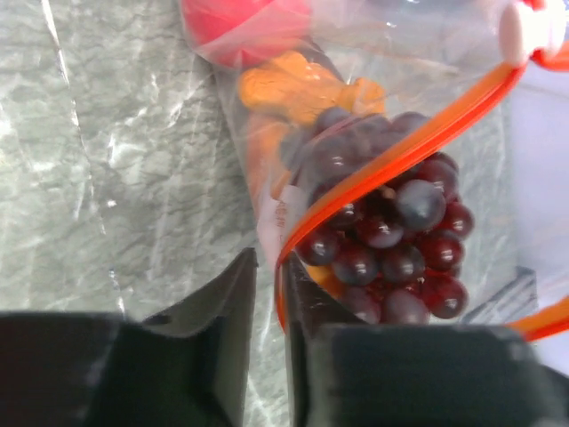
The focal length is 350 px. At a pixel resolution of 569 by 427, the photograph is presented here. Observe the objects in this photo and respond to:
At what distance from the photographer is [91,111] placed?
22.0 cm

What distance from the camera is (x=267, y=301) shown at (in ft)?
0.996

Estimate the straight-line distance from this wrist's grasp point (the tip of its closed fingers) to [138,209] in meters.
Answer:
0.132

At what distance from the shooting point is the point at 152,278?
0.248 metres

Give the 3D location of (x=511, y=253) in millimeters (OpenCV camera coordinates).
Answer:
(383, 63, 578)

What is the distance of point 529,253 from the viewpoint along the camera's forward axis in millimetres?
616

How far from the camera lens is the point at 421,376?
3.0cm

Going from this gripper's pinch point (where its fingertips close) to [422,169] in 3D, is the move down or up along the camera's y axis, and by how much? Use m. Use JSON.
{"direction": "up", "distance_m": 0.036}

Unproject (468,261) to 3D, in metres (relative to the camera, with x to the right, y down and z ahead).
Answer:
(0.267, 0.066, 0.497)

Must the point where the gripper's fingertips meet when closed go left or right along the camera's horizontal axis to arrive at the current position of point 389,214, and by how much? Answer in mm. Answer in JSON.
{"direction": "right", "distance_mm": 47}

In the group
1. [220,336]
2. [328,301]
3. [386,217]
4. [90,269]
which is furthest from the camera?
[90,269]

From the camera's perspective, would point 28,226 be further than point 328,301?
Yes

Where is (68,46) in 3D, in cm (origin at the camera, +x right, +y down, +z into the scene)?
(-13.2, -10.3, 21.0)

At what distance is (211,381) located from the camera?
0.060 m

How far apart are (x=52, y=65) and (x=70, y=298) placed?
0.471 ft

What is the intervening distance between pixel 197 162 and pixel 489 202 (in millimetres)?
457

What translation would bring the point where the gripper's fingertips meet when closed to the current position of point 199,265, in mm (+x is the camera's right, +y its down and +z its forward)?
(-58, 20, 118)

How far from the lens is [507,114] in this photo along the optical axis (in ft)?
1.767

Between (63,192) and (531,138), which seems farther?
(531,138)

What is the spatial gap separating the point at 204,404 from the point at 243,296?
37 mm

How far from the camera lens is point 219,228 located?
274mm

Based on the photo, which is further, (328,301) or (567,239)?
(567,239)

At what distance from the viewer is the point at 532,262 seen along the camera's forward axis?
62.0 cm

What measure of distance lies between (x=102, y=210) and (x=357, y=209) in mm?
173

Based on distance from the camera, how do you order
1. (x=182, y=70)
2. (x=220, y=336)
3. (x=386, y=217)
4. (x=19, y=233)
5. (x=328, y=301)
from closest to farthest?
1. (x=220, y=336)
2. (x=328, y=301)
3. (x=386, y=217)
4. (x=19, y=233)
5. (x=182, y=70)

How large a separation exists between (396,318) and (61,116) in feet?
0.718

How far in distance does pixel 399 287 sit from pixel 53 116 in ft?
0.712
